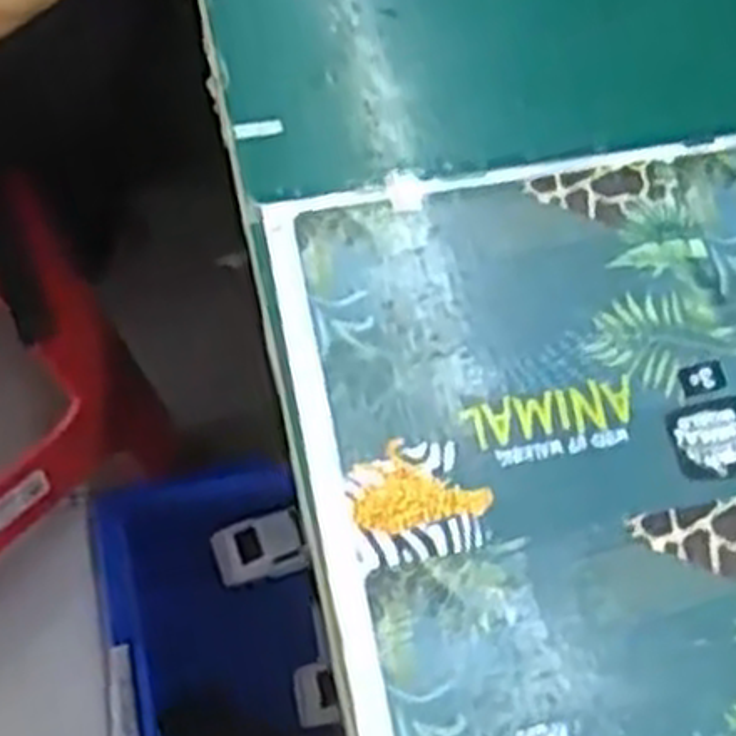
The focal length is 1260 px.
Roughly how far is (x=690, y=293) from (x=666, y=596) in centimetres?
11.4

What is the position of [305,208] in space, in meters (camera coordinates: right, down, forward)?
(-0.023, -0.059, 0.465)

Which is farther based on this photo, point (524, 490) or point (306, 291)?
point (306, 291)

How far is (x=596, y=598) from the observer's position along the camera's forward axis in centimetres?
38.9

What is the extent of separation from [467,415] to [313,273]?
78mm

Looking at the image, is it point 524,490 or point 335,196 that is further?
point 335,196

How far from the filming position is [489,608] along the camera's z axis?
1.274ft

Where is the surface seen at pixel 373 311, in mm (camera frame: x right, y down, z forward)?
(2, -20, 442)

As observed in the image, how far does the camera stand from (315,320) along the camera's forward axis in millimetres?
442

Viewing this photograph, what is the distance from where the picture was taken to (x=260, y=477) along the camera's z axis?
3.754ft

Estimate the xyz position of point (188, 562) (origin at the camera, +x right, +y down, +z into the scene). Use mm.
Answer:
(-159, 173, 1150)

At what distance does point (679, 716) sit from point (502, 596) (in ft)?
0.208

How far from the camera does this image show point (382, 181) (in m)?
0.471

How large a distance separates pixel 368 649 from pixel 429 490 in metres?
0.056

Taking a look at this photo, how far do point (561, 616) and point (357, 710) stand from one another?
0.068 metres

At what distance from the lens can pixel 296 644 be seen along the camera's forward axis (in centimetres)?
112.0

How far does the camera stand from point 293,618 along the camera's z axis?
1130mm

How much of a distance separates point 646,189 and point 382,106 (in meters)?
0.108

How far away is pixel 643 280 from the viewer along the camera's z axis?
44.6 cm

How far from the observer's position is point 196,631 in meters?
1.134
